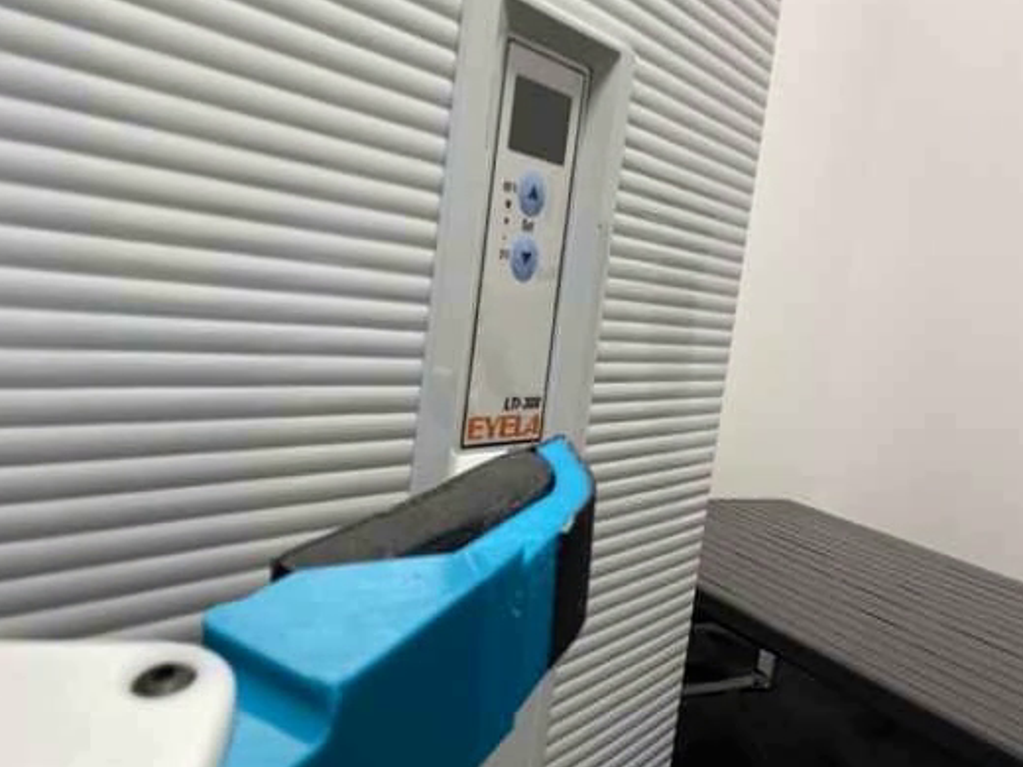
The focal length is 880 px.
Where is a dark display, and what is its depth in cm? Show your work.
Position in the image: (540, 111)
Edges: (535, 157), (544, 85)
Size in pixels = √((544 − 535)² + (157 − 85)²) = 73 px
Physical size ≈ 2.1 cm
Distance = focal length × physical size / size in pixels = 880 × 2.1 / 73 = 25.3 cm
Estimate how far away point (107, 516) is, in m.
0.179
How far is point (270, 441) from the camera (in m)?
0.205
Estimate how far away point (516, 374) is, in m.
0.268
